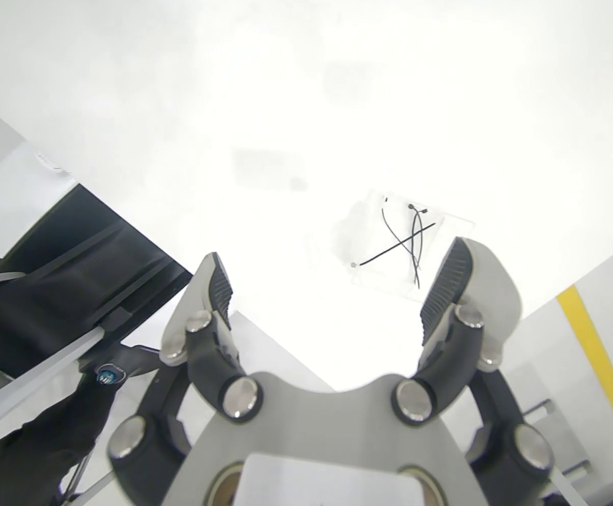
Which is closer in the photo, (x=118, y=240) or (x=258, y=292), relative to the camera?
(x=258, y=292)

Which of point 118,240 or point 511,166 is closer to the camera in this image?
point 511,166

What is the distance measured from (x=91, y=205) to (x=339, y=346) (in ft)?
2.170

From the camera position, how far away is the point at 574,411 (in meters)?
1.234

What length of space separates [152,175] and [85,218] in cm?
53.4

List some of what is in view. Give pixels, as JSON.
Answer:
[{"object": "clear sheet", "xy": [445, 218]}]

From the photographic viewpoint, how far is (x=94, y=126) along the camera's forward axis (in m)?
0.213

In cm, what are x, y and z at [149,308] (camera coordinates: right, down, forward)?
(-39.8, 14.0, 64.1)

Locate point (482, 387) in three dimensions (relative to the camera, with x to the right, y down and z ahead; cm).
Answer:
(5.8, 4.4, 7.2)

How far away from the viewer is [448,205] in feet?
0.758

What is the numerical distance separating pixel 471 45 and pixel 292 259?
267 millimetres

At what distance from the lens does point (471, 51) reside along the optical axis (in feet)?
0.595

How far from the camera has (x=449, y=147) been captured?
0.690ft

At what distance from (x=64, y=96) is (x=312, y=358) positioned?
1.168 feet

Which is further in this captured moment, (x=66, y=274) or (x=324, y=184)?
(x=66, y=274)

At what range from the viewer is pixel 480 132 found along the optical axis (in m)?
0.204

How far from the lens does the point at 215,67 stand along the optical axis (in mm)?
194

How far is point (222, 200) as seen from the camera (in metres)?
0.234
